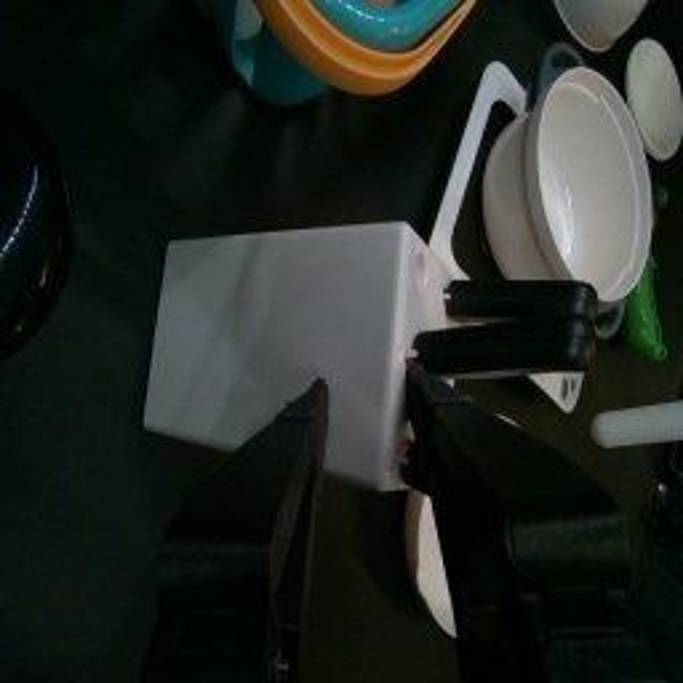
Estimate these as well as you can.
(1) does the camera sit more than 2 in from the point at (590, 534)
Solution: Yes
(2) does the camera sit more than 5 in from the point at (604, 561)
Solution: No
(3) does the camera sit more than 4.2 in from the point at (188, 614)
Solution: No
